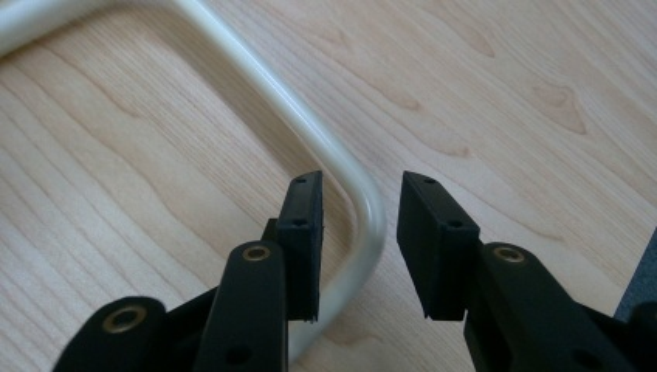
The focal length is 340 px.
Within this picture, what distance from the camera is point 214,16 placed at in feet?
0.469

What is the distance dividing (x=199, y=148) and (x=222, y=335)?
0.106m

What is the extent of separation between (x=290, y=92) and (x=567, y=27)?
0.178m

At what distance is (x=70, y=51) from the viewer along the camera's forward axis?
0.455ft

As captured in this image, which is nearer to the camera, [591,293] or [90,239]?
[90,239]

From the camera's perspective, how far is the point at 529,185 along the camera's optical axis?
6.74 inches

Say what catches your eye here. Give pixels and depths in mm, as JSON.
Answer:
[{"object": "bent tube", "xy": [310, 130], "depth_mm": 143}]

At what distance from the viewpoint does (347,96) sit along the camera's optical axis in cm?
16.1

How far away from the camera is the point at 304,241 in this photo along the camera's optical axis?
7.5 centimetres

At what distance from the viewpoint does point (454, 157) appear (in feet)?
0.543

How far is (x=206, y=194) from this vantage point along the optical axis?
138 mm

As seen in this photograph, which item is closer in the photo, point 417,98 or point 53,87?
point 53,87

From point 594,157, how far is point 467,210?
0.285 feet

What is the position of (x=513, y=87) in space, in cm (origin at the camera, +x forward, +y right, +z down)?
(18.2, 10.1, -5.3)

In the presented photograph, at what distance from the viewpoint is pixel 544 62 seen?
19.0 centimetres

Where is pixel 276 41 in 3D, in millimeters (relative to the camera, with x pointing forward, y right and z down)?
(159, -24, -68)

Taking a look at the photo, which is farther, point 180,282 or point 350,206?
point 350,206

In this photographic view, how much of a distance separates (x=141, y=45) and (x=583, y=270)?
234 millimetres
